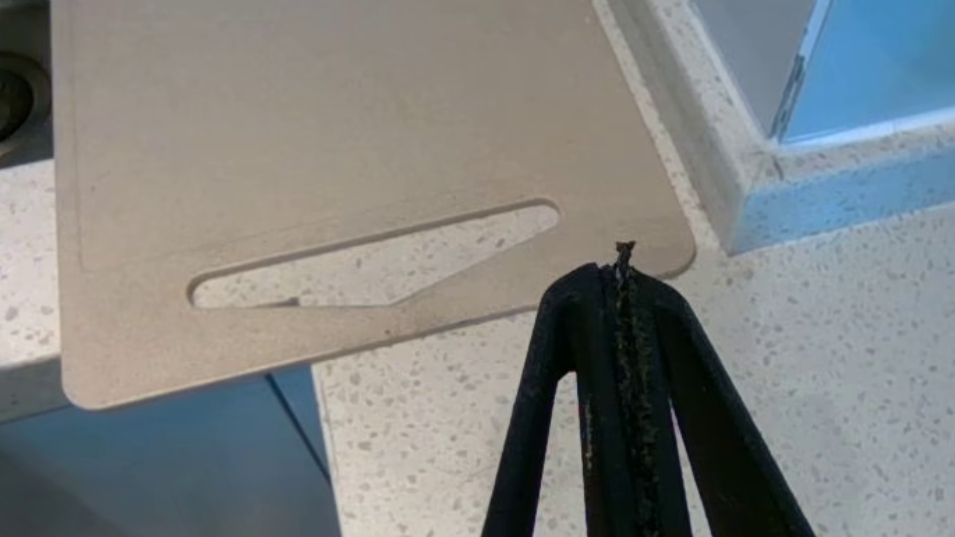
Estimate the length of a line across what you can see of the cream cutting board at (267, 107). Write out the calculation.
Actual span ≈ 25.3 cm
Endpoints: (54, 116), (630, 94)
Span in the image = √((630 - 54)² + (116 - 94)²) = 576 px
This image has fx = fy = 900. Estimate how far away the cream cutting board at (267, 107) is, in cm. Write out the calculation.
Distance from the camera = focal length · actual span / span in the image = 900 · 25.3 / 576 = 39.5 cm
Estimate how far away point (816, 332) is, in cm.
33.4
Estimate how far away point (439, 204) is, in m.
0.365
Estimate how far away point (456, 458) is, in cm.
31.9
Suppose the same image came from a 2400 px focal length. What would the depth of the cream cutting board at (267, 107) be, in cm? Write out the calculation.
Distance from the camera = focal length · actual span / span in the image = 2400 · 25.3 / 576 = 105.4 cm
